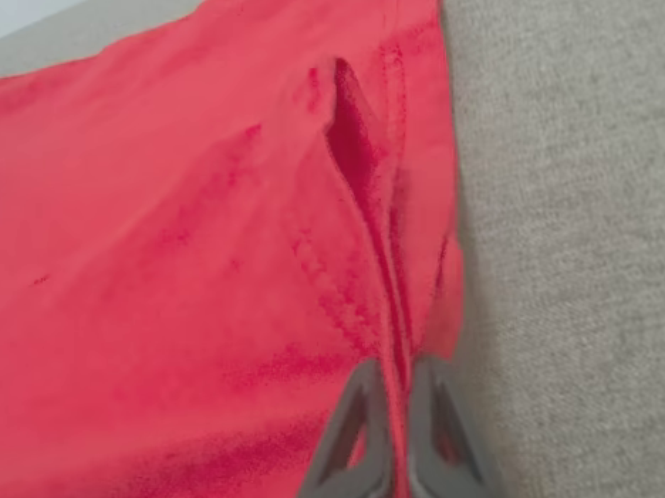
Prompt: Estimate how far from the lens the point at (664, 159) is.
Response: 14.8 centimeters

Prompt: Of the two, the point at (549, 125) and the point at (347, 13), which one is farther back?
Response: the point at (347, 13)

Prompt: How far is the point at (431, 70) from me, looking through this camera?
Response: 19.9 centimeters

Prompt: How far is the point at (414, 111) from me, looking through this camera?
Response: 18.9 centimeters

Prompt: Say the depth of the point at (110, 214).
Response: 21.6 centimeters

